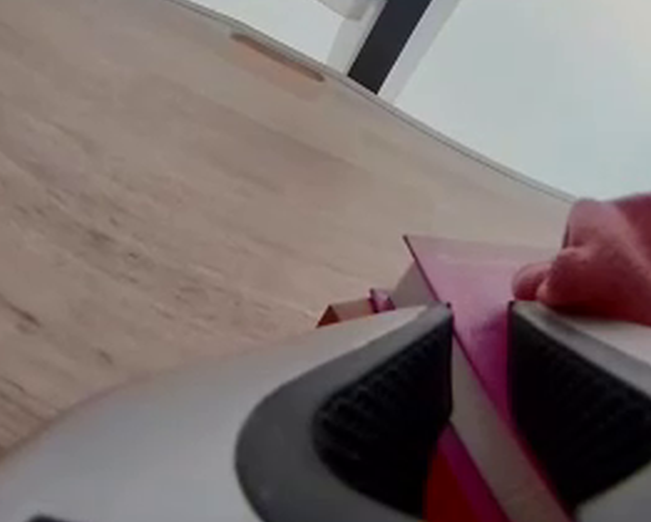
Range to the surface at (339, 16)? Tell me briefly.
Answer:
69.0 cm, roughly.
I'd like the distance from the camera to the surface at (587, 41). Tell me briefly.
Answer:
62.2 cm, roughly.
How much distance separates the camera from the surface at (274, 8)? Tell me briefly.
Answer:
Somewhere near 70.6 cm.
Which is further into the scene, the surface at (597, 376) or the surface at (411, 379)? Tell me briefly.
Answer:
The surface at (411, 379) is deeper.
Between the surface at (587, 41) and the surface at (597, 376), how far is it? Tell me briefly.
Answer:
It's about 93.7 cm.
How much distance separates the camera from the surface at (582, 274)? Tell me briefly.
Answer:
It's 8.7 cm away.
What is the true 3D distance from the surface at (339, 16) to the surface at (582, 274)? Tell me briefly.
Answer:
78.9 cm
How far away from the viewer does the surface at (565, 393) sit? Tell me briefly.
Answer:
8.0 cm or so.
